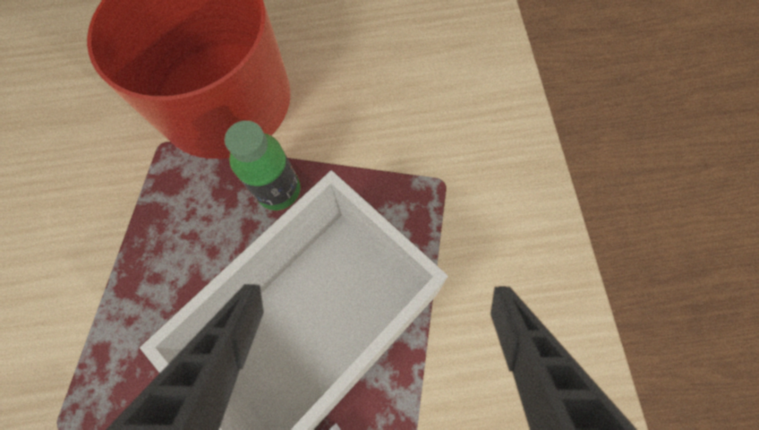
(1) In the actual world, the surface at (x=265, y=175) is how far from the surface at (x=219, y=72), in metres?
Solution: About 0.19 metres
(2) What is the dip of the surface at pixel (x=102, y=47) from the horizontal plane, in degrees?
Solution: About 89 deg
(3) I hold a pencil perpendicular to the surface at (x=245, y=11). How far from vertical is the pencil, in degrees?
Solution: About 88 deg
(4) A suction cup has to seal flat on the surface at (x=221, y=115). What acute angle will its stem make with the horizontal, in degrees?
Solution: About 2 deg
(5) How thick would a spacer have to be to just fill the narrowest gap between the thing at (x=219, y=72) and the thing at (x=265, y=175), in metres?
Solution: About 0.03 metres
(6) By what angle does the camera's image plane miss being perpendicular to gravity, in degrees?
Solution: About 19 deg
